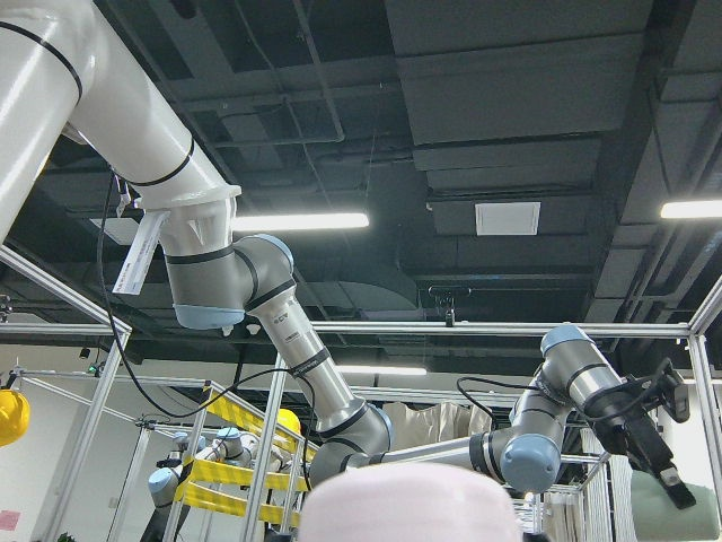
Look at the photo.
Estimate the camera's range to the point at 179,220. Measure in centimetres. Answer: I'd say 81.5 centimetres.
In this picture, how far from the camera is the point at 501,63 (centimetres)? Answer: Its depth is about 283.7 centimetres.
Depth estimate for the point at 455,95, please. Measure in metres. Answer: Roughly 3.062 metres from the viewpoint.
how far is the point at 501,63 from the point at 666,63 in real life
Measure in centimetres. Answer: The distance is about 80.2 centimetres.
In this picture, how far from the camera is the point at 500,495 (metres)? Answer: 0.181 metres, roughly.
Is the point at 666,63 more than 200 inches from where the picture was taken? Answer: No
